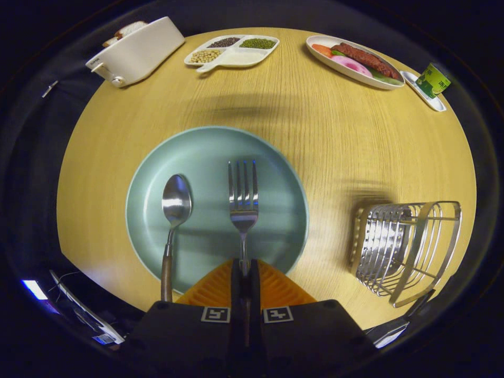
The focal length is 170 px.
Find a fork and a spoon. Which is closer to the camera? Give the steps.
Fork: pixel (246, 217), depth ≈ 15.4 cm
Spoon: pixel (176, 200), depth ≈ 18.2 cm
Compare the depths: 15.4 < 18.2
Answer: fork
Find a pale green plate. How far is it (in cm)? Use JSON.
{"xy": [195, 152], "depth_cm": 18.8}
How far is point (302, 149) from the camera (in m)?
0.182
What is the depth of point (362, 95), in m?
0.172
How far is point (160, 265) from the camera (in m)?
0.175
